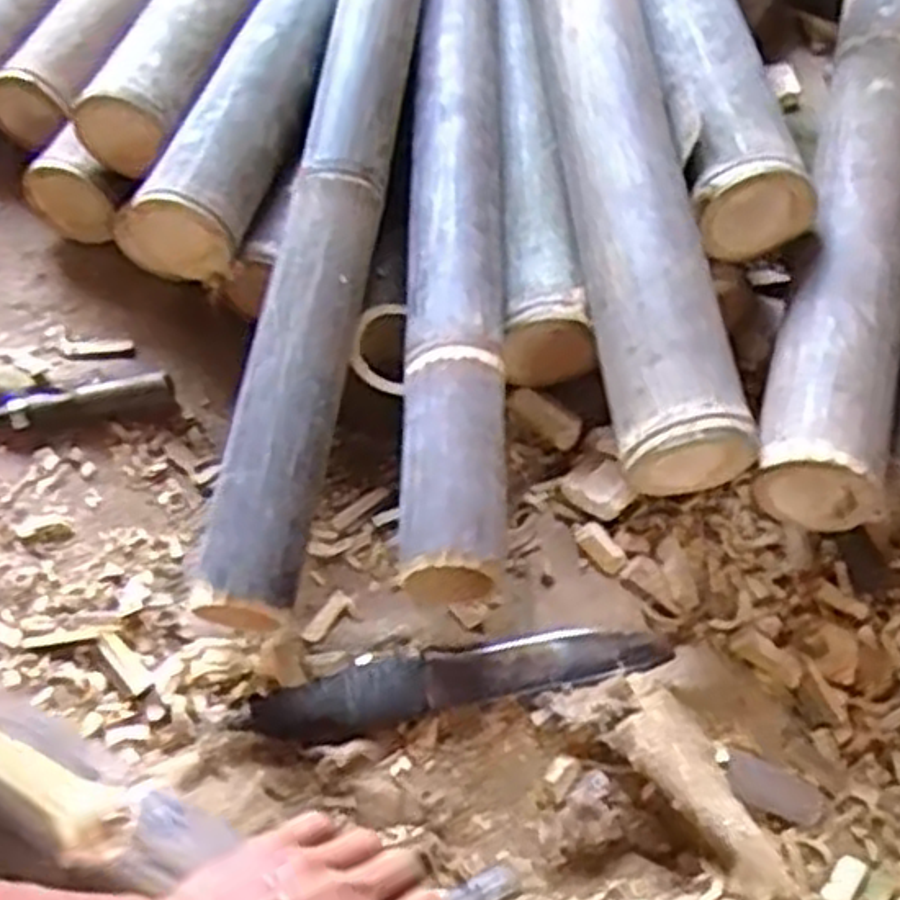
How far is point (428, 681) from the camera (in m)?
0.63
